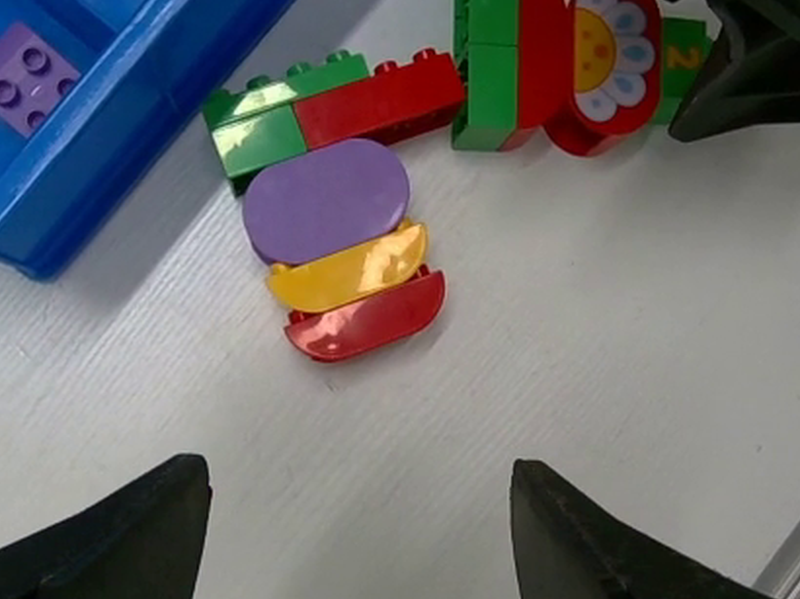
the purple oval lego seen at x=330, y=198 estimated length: 0.06m
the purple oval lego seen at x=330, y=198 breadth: 0.04m
